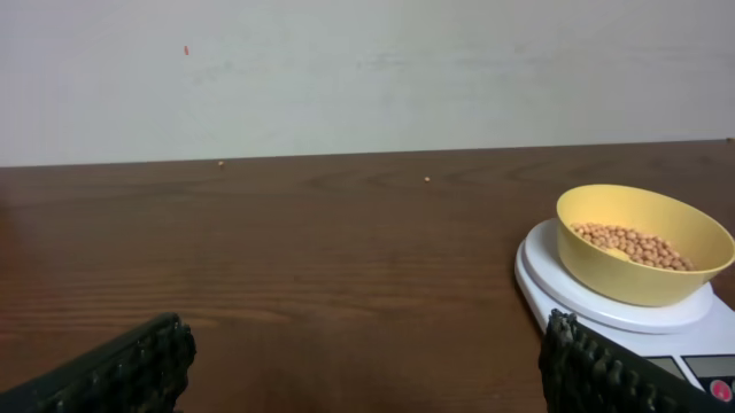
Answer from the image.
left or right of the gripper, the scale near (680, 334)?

right

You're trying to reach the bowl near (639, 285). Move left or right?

right

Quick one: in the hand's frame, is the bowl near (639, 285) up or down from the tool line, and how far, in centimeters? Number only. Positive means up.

-9.0

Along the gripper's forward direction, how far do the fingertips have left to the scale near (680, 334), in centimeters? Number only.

13.3

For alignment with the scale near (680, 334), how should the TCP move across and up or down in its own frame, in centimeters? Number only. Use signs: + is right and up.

23.0, -13.2

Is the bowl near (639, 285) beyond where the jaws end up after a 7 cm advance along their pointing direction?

yes

